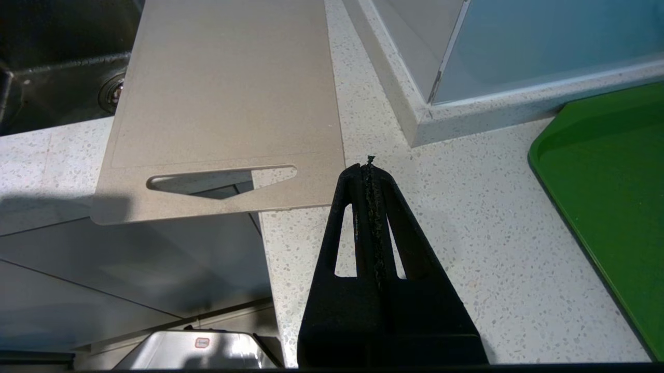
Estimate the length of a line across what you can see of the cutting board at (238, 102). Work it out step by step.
Actual span ≈ 24.8 cm
Edge pixels: (116, 113), (335, 94)
Span in the image = √((335 - 116)² + (113 - 94)²) = 220 px
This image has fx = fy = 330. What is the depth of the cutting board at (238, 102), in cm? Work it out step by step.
Distance from the camera = focal length · actual span / span in the image = 330 · 24.8 / 220 = 37.2 cm
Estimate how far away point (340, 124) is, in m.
0.368
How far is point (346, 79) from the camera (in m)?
0.398
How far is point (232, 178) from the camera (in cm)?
34.1
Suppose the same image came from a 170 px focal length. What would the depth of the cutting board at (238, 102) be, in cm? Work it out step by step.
Distance from the camera = focal length · actual span / span in the image = 170 · 24.8 / 220 = 19.2 cm
